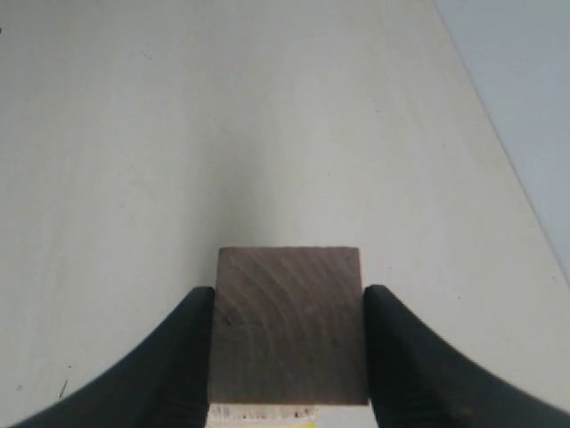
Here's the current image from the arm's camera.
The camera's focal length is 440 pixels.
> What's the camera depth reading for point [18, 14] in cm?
56.1cm
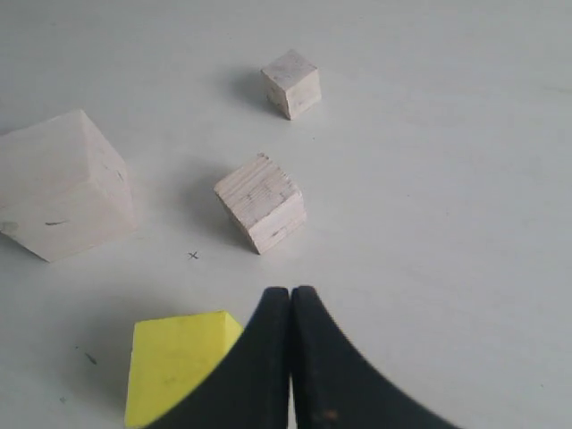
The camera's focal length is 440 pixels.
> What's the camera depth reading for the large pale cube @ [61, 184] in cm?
32.6cm
